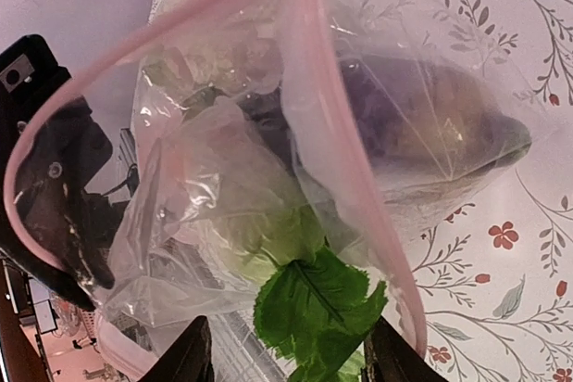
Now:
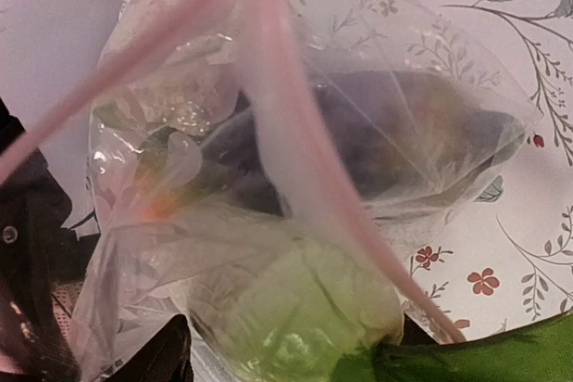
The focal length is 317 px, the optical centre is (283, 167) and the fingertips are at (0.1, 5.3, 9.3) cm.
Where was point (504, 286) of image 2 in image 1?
[522, 241]
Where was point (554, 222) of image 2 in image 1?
[570, 179]
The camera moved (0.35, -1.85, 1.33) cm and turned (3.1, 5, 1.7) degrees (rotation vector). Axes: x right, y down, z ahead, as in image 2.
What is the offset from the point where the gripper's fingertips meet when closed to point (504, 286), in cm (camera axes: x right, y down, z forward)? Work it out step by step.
Same point in image 1: (522, 241)
Lens distortion: too large to triangulate
Depth by eye ≈ 12.8 cm
Right of the camera ≈ 11.4 cm
Down from the camera ≈ 6.2 cm
Offset = (right, down, depth) - fingertips = (11.4, 6.2, 12.8) - (0.1, 5.3, 9.3) = (11.3, 0.9, 3.5) cm
Between the fingers? no
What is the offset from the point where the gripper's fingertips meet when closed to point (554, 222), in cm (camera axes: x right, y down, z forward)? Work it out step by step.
Same point in image 1: (570, 179)
Lens distortion: too large to triangulate
Depth by eye ≈ 11.0 cm
Right of the camera ≈ 12.9 cm
Down from the camera ≈ 2.6 cm
Offset = (right, down, depth) - fingertips = (12.9, 2.6, 11.0) - (0.1, 5.3, 9.3) = (12.8, -2.7, 1.7) cm
Between the fingers? no
